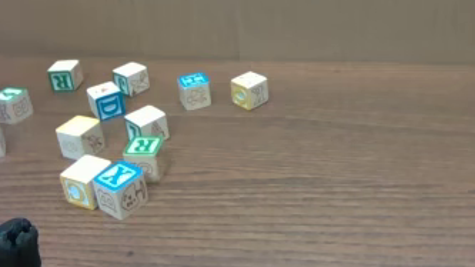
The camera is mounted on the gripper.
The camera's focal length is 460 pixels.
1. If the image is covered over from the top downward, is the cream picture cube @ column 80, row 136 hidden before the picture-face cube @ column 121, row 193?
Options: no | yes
yes
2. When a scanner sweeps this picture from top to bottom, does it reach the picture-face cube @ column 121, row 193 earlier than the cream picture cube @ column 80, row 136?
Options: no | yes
no
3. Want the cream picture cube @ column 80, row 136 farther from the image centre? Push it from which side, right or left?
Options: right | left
right
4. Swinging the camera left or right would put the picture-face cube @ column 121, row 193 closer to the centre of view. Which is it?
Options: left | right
left
